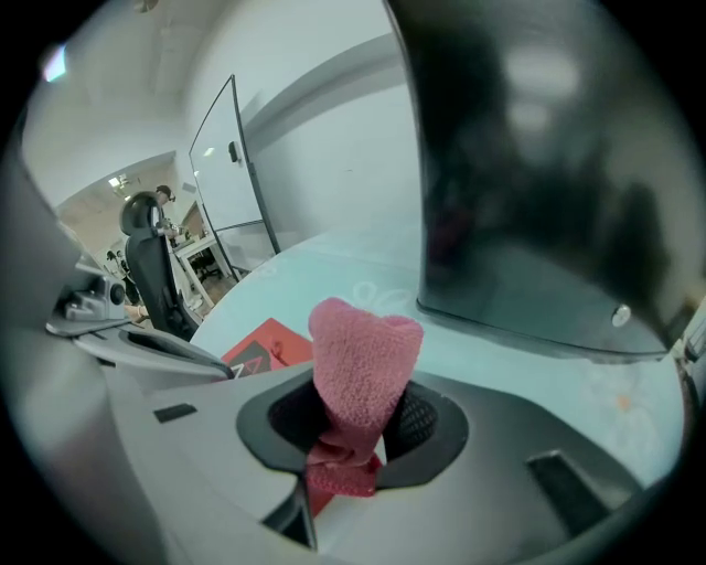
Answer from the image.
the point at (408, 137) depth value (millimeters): 527
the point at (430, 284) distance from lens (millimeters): 157
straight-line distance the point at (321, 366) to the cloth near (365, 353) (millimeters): 20
